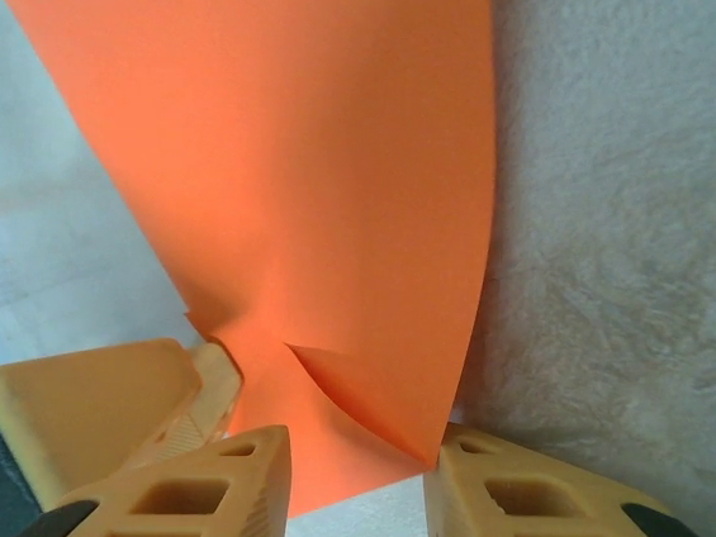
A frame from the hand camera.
the point at (70,511) z-depth = 6 cm
camera-to-point at (331,372) distance = 11 cm
3D distance between the point at (33,174) and the point at (550,321) = 23 cm
camera-to-point at (33,174) distance = 22 cm
the point at (121,459) distance to camera = 10 cm
the point at (308,274) distance from lens = 10 cm
the point at (185,60) depth = 10 cm
